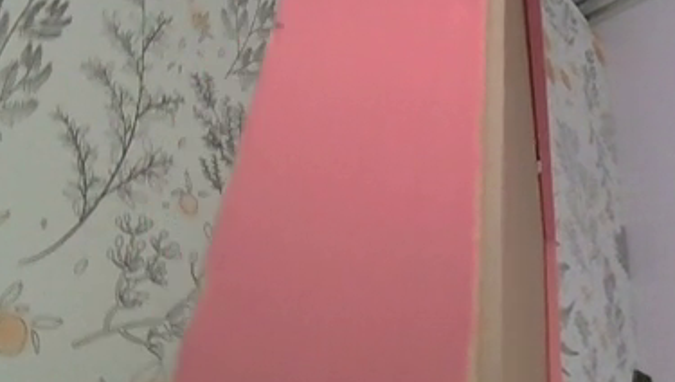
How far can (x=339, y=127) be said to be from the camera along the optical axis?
63 millimetres

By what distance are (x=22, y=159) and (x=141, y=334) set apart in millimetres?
75

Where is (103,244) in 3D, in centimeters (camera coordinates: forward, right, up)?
(30.4, -8.5, -2.0)

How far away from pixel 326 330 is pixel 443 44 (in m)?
0.028

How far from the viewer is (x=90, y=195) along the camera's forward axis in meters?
0.307

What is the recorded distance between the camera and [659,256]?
0.681m

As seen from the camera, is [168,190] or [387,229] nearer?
[387,229]

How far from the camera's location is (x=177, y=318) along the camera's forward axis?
317 mm

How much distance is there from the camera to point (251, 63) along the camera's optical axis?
1.311 feet

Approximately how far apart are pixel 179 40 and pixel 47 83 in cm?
7.4

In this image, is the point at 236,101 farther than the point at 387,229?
Yes

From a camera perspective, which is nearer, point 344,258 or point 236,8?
point 344,258

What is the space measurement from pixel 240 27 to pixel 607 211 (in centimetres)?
44.0

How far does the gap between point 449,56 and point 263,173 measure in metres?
0.018

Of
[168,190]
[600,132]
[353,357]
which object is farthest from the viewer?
[600,132]

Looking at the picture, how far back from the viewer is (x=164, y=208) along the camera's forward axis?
330 mm

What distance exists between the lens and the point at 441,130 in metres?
0.060

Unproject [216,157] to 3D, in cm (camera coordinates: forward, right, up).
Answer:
(36.1, -5.2, 1.5)

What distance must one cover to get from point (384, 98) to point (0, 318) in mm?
237

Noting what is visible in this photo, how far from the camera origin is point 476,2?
0.227 ft

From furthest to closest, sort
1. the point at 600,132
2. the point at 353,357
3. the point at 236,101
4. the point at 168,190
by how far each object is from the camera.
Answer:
the point at 600,132
the point at 236,101
the point at 168,190
the point at 353,357

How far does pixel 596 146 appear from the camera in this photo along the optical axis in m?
0.741

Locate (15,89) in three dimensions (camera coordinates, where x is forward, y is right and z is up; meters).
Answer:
(0.300, -0.115, 0.037)
